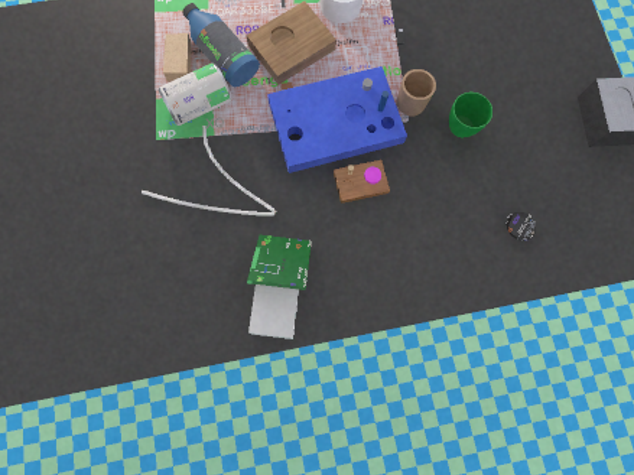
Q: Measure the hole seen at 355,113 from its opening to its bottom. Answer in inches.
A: 0.3
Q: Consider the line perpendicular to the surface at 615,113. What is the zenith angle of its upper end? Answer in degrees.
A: 7
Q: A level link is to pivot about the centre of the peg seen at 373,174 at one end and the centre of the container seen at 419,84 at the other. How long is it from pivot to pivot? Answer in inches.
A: 6.6
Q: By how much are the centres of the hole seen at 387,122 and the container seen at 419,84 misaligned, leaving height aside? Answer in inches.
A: 3.0
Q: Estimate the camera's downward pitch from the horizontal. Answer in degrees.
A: 78
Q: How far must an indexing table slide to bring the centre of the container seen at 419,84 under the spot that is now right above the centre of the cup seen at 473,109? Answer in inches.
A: 4.0
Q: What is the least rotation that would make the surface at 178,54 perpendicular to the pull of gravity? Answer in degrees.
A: 0
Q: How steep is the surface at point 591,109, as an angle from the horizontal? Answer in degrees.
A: 90
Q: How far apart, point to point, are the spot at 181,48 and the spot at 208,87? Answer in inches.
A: 4.7
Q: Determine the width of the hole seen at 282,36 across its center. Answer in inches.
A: 1.8
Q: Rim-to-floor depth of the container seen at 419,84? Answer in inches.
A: 2.8
